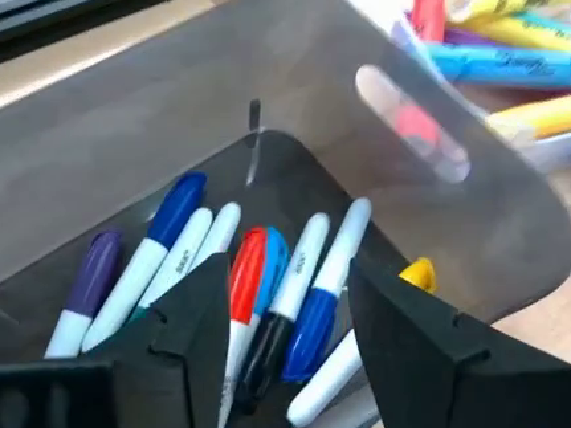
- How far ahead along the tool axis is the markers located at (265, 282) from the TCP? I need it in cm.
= 5.9
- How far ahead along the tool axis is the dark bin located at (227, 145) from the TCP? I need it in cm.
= 12.0
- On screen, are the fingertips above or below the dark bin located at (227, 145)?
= Below.
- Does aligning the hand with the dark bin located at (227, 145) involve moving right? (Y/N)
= N.
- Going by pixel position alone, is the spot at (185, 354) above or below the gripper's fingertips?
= Below.
